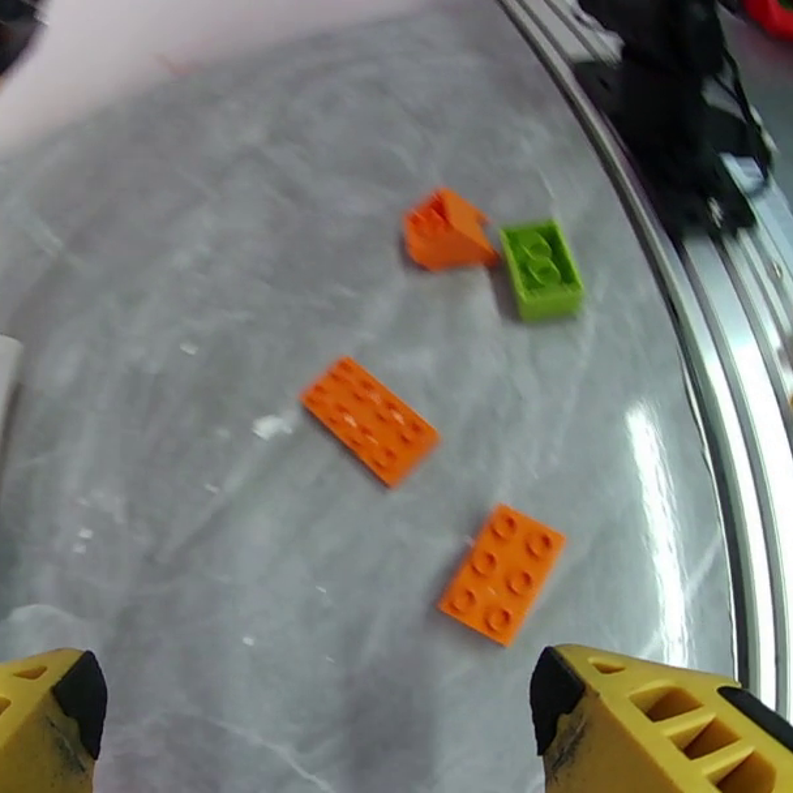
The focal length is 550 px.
1. If the camera image is displayed rotated a half-turn, which side, left or right, would the green lego located at (541, 269) be on relative to the flat orange legos located at (369, 421)?
Left.
2. After mirroring the image left-to-right, which would appear higher, the flat orange legos located at (369, 421) or the orange sloped lego located at (446, 232)?
The orange sloped lego.
3. A cursor meant for the green lego located at (541, 269) was placed on the flat orange legos located at (369, 421) by mistake. Which direction, as seen in this photo, corrects it: right or left?
Right.
